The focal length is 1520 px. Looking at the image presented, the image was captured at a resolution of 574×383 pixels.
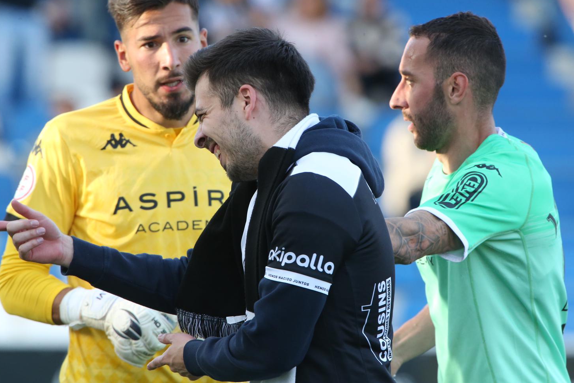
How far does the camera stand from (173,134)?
20.2 feet

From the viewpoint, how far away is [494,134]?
18.4ft

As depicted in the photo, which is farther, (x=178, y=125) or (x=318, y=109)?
(x=318, y=109)

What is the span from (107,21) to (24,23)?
1.85 meters

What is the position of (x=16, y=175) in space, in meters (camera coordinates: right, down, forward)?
(-2.87, -0.17, 16.14)

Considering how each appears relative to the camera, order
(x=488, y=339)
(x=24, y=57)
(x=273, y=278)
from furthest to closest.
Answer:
(x=24, y=57)
(x=488, y=339)
(x=273, y=278)

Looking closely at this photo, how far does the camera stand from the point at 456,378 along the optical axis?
5472 mm

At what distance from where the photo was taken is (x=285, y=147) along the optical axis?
416cm

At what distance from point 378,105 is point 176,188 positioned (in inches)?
556

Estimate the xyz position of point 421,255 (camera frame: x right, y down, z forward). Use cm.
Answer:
(43, 20, 488)

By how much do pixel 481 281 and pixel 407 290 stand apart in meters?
10.5

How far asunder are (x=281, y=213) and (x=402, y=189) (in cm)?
1172

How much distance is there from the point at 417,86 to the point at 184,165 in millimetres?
1016

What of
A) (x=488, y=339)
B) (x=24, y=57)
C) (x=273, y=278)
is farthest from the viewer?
(x=24, y=57)

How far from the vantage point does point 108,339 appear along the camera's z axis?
5.80 metres

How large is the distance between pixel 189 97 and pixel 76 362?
1.15m

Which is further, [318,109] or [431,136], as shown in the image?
[318,109]

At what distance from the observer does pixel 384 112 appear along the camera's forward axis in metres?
20.9

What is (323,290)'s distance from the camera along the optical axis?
12.7 ft

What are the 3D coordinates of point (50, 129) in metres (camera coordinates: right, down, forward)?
(-0.93, -0.24, 5.97)

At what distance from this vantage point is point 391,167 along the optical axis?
1618 cm

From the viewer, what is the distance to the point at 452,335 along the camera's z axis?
5.46m

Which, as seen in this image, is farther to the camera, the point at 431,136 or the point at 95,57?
the point at 95,57
